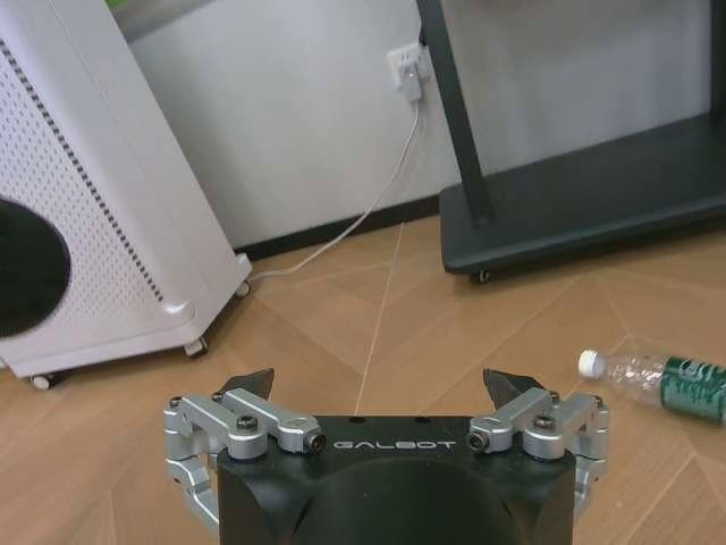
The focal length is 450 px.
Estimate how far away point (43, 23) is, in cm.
74.7
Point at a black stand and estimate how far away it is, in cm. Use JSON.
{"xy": [641, 184], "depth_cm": 80.5}
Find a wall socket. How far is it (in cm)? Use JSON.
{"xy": [414, 51], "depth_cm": 105.8}
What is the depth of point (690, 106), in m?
1.00
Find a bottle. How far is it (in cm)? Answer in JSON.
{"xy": [682, 385], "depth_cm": 46.7}
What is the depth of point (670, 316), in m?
0.63
